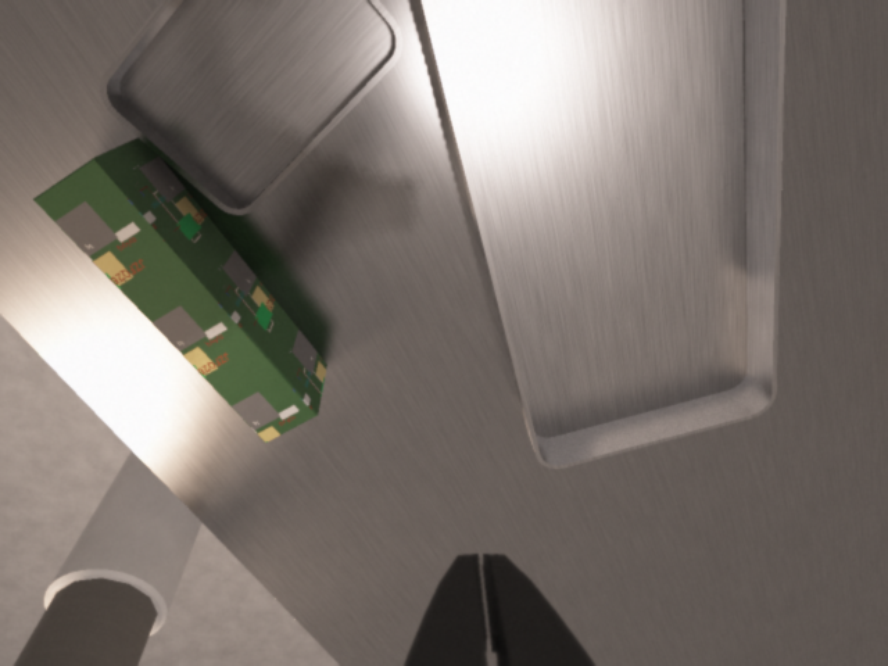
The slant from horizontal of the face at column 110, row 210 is 0°.
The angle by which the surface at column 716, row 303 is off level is 0°.
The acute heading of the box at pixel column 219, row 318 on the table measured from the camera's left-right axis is 61°.
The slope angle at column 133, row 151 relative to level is 90°.
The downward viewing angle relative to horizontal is 61°.
